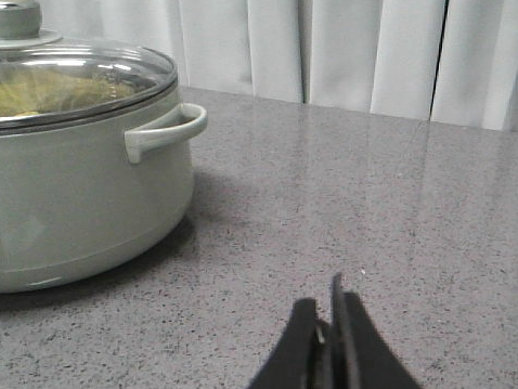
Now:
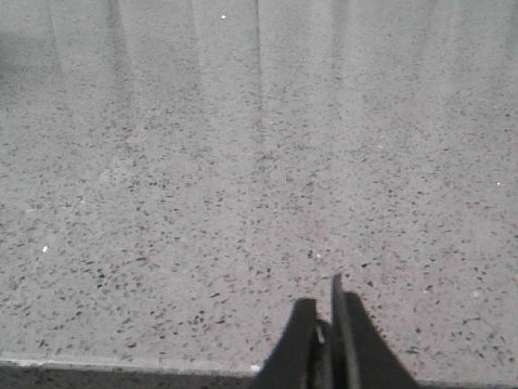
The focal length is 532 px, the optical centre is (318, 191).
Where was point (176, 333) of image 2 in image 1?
out of view
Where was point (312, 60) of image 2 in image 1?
[478, 241]
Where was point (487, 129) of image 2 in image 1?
out of view
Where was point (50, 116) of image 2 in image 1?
[263, 282]
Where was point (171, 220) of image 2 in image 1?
out of view
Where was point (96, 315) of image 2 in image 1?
out of view
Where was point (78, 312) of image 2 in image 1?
out of view
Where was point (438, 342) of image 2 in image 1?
out of view
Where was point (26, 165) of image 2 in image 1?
[247, 335]
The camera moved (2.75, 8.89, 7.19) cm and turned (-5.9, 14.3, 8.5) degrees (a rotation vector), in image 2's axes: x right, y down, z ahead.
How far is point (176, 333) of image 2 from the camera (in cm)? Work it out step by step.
In image 1: out of view, so can't triangulate
Depth by eye ≈ 19.1 cm
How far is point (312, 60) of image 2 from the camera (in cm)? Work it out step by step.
In image 1: (478, 241)
Lens distortion: small
With the camera's turn undone = (478, 241) rotated by (5.9, -14.3, -8.5) degrees = (342, 172)
Shift in y = 172 - 60 = 112 px
Pixels from centre = 172 - 191 = -19 px
Depth = (focal length × move down - pixels from centre × move ahead) / shift = (532 × 8.89 - (-19) × 7.19) / 112 = (4729.48 - (-136.61)) / 112 = 4866.09 / 112 = 43.4 cm
